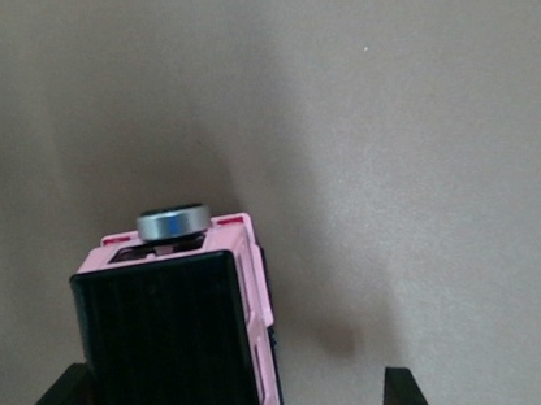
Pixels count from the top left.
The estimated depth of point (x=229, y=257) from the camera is 127mm.
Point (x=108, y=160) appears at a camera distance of 172mm.
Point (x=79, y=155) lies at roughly 172mm from the camera.
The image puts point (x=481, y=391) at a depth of 178mm.
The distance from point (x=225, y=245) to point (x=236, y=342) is 24mm.
